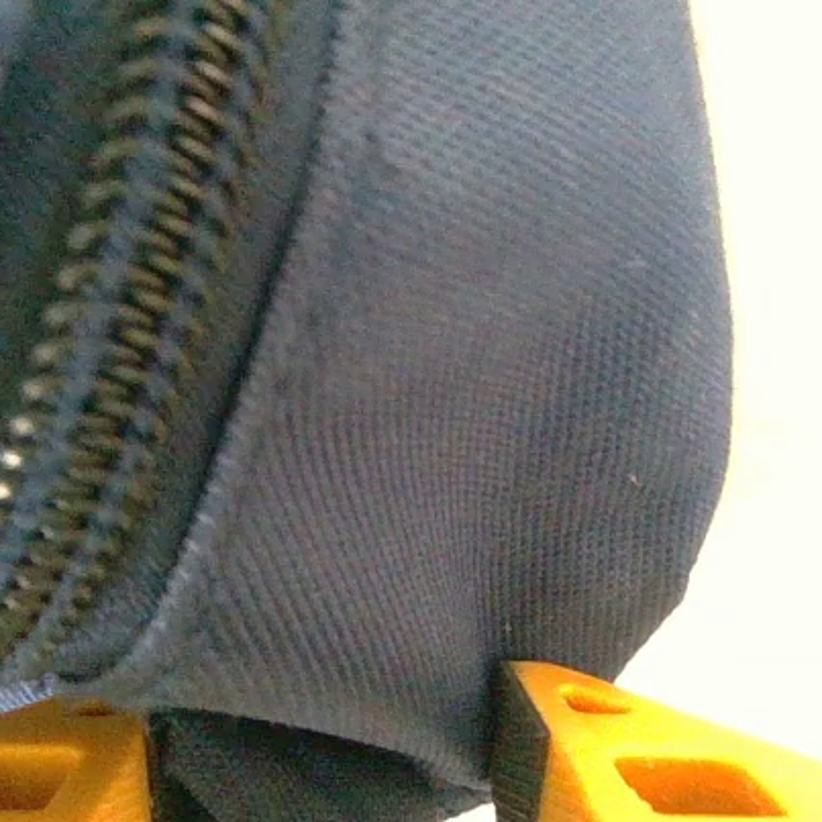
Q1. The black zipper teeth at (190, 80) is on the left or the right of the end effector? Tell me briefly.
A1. Horizontally, the black zipper teeth at (190, 80) is offset from the gripper to the left.

